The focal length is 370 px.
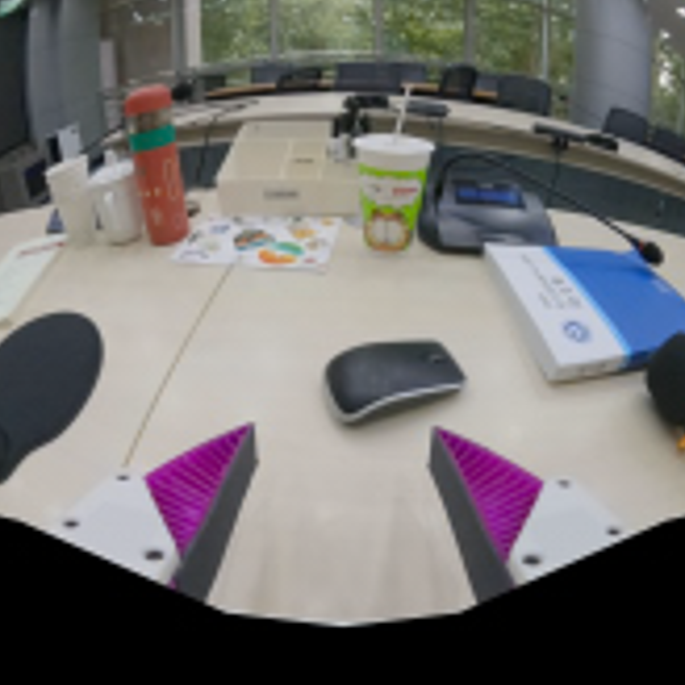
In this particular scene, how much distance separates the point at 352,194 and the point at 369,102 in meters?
1.17

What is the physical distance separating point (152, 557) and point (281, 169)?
541 millimetres

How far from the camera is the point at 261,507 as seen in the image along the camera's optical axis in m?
0.21

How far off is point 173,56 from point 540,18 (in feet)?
16.57

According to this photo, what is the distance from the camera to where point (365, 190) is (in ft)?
1.23

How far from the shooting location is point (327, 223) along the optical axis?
496 mm

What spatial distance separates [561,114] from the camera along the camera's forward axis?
10.209ft

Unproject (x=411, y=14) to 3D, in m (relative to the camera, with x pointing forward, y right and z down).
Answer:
(3.170, 0.903, -4.127)

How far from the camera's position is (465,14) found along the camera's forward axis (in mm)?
3041

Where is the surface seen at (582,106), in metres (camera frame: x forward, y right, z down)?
(2.635, 2.622, -2.420)

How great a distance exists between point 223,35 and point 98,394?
536.6 cm

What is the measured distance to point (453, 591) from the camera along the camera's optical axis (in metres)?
0.17

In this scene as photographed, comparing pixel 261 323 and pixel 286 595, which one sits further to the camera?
pixel 261 323

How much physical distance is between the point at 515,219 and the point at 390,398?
0.35 m

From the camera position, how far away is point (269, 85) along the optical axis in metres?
2.85

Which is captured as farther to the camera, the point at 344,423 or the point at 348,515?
the point at 344,423

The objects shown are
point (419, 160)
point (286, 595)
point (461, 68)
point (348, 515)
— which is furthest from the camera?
point (461, 68)

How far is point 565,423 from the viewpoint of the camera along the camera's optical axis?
252 mm

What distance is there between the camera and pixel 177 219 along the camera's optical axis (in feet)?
1.47

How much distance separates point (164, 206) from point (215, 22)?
5.18 meters

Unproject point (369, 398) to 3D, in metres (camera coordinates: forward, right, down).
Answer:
(0.249, 0.019, 0.039)

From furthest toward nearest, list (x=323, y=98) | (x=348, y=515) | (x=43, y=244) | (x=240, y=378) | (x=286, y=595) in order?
1. (x=323, y=98)
2. (x=43, y=244)
3. (x=240, y=378)
4. (x=348, y=515)
5. (x=286, y=595)

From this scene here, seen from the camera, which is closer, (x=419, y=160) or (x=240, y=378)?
(x=240, y=378)
